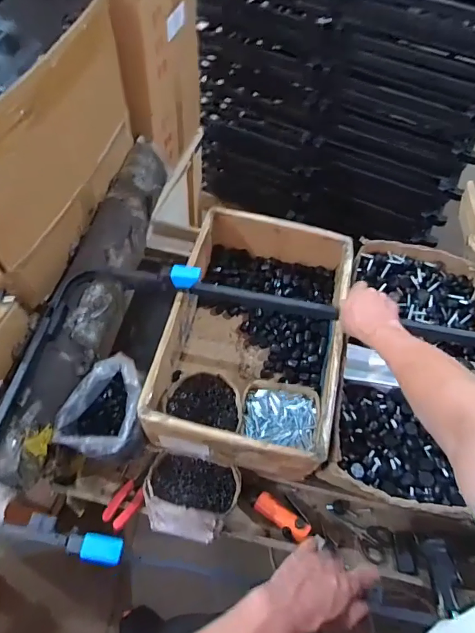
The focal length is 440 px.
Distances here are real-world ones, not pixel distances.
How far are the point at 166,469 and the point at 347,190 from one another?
4.202 ft

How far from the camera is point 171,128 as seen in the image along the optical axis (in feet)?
4.057

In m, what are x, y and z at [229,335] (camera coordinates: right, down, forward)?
(-0.019, 0.046, 1.059)

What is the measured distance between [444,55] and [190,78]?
0.731m

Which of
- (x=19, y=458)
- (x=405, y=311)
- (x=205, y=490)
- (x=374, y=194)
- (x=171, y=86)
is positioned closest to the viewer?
(x=19, y=458)

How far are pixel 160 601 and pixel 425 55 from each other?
1804 millimetres

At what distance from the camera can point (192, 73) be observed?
1.253m

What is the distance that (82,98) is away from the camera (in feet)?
2.773

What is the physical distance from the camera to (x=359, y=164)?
1.587 m

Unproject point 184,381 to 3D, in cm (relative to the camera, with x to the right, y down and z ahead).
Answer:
(-11.1, 13.8, 92.8)

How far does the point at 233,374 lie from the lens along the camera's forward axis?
99.8 cm

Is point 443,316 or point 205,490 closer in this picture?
point 205,490

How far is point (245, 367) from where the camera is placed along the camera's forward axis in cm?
101.3

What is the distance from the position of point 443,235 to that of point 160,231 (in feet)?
3.495

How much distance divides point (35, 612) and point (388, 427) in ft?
3.961

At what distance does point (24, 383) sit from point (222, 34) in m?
1.430

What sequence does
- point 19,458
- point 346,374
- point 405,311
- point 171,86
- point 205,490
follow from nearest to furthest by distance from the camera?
point 19,458 → point 205,490 → point 346,374 → point 405,311 → point 171,86

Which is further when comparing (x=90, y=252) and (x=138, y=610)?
(x=138, y=610)

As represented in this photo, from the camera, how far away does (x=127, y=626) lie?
121.9 cm

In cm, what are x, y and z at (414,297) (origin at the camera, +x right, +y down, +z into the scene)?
(42.8, -4.6, 106.4)

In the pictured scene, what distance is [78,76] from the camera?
816 millimetres

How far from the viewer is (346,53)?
1355 mm

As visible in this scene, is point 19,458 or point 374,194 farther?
point 374,194
